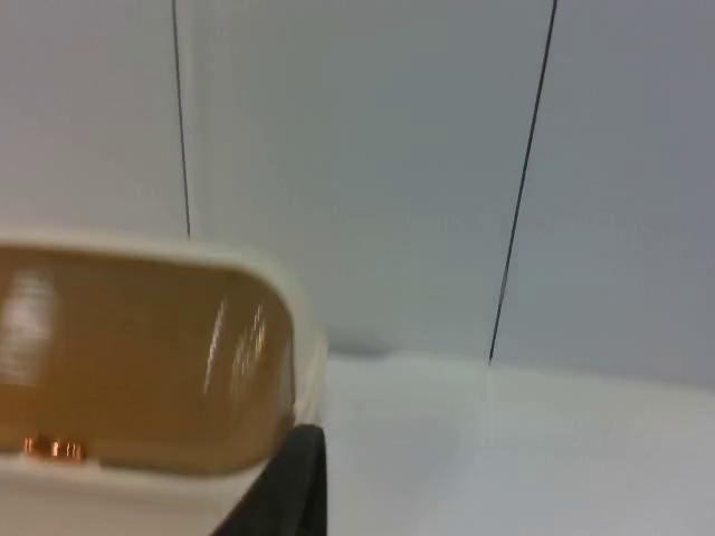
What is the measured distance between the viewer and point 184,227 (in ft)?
2.014

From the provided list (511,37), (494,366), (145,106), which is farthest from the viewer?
(494,366)

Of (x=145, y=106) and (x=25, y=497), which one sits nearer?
(x=25, y=497)

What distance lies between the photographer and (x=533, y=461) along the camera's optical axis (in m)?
0.524

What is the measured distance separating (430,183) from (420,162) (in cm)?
2.0

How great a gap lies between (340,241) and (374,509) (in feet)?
0.760

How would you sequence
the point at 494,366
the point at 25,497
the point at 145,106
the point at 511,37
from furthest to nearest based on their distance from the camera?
the point at 494,366 > the point at 145,106 > the point at 511,37 > the point at 25,497

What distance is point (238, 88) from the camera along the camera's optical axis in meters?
0.540

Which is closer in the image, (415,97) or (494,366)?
(415,97)

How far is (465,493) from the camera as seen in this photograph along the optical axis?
1.612ft

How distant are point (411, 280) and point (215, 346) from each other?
0.199m

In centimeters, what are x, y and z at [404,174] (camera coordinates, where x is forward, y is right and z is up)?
(55.5, 3.9, 9.2)

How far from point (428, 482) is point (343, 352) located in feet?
0.603

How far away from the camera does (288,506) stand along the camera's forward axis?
3.35 inches

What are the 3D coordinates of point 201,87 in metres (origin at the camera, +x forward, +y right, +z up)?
(0.545, -0.123, 0.159)

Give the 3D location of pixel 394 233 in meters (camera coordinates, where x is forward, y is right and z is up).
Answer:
(0.584, 0.033, 0.046)

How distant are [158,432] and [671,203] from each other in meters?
0.421

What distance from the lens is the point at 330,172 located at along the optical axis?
1.852 feet

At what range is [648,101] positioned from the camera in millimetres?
500

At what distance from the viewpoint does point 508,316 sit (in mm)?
611

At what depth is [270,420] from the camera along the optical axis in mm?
475

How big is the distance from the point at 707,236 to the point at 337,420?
331mm
